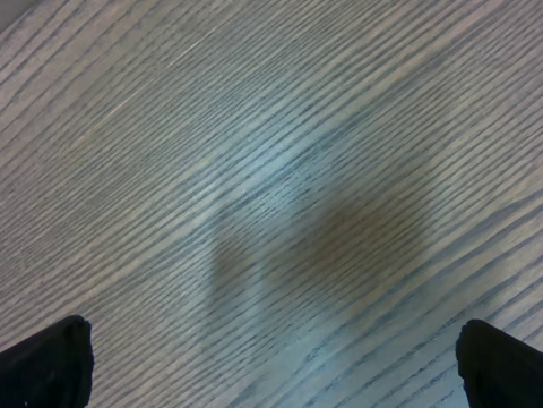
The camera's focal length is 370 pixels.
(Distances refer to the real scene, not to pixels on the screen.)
Question: What is the distance between the spot at pixel (26, 380) and the spot at pixel (491, 272), measured point to point?
Answer: around 7.7 inches

Question: What's the distance to the spot at pixel (209, 177) from the camera position?
Answer: around 8.0 inches

Question: how far is it the spot at pixel (148, 175) to the spot at pixel (209, 177)
Answer: around 1.4 inches

Question: Distance between the spot at pixel (78, 129) and the spot at pixel (161, 319) please
Answer: around 4.7 inches

Question: Quick one: depth of the spot at pixel (203, 218)?
Answer: around 8.1 inches

Question: Pick the nearer of the spot at pixel (26, 380) and the spot at pixel (491, 272).
Answer: the spot at pixel (26, 380)

